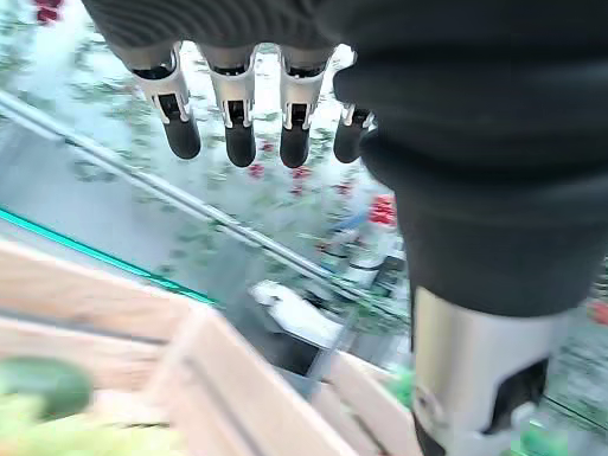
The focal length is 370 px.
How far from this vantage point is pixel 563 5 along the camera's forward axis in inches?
1.86

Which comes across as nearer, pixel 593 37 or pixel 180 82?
pixel 593 37

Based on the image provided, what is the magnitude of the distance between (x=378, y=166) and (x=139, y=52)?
0.069 m

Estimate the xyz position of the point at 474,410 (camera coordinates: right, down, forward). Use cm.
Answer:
(3.6, 3.9, 7.7)

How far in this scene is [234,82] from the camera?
0.156 meters

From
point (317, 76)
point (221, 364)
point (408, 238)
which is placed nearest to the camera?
point (408, 238)

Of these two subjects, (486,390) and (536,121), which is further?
(486,390)

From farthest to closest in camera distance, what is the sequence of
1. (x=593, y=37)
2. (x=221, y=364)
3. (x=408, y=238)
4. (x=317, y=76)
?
(x=221, y=364) → (x=317, y=76) → (x=408, y=238) → (x=593, y=37)

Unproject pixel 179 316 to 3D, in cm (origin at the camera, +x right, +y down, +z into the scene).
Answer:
(-14.9, 10.7, 43.1)

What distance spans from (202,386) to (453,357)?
0.389 meters

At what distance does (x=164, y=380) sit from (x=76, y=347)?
117 millimetres

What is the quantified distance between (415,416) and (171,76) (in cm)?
13.1

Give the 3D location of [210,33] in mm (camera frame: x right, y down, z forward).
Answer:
(-21, -42, 86)

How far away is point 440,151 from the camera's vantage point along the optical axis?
2.37 inches

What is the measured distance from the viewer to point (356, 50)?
65 mm

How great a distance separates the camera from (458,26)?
0.170 ft

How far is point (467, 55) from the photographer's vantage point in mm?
53

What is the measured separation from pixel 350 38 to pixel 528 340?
61mm

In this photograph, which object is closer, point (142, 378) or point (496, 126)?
point (496, 126)

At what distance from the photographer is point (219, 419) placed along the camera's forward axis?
0.367 metres

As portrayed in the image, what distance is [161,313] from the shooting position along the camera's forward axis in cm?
41.1

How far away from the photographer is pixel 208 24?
0.082 metres

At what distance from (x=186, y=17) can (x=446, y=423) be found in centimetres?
10.4
